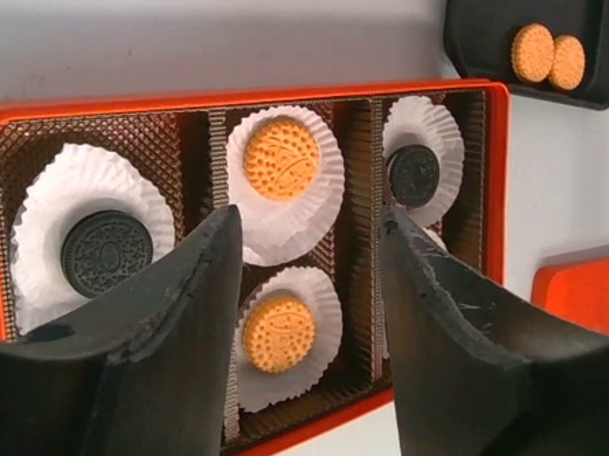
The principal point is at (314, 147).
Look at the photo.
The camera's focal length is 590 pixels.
Input: Give the position of the orange cookie in the camera frame (x right, y up, z forward), in centimeters.
Output: [-2.3, -11.4, 36.6]
